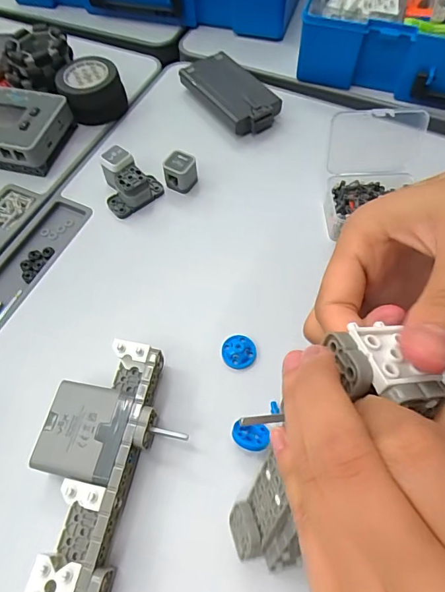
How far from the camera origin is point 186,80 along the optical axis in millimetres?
437

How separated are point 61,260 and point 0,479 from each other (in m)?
0.170

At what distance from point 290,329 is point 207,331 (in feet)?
0.208

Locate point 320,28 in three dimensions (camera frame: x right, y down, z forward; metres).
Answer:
(0.093, -0.255, 0.407)

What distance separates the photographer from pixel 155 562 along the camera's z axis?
0.251 meters

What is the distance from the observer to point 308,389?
0.129m

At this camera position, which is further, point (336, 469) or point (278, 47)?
point (278, 47)

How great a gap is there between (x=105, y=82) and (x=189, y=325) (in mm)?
263

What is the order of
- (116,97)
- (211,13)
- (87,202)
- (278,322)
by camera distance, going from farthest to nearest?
(211,13)
(116,97)
(87,202)
(278,322)

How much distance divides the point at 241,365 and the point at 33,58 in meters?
0.362

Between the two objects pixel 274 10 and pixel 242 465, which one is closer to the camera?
pixel 242 465

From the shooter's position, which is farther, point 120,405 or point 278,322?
point 278,322

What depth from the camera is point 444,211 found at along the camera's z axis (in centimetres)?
16.9

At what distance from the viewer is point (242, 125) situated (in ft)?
1.342

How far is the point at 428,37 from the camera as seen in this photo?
38.9cm

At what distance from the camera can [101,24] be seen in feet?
1.757

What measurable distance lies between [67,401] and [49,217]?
0.616 feet

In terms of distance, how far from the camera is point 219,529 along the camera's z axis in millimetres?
260

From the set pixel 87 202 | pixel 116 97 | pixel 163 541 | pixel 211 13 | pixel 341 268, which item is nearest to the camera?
pixel 341 268

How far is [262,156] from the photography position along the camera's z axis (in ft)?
1.352

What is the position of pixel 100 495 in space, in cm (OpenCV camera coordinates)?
(-6.9, 11.3, 24.2)

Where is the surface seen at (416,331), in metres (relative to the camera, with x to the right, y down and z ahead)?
(0.066, 0.012, 0.146)

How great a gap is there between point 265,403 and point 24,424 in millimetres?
167
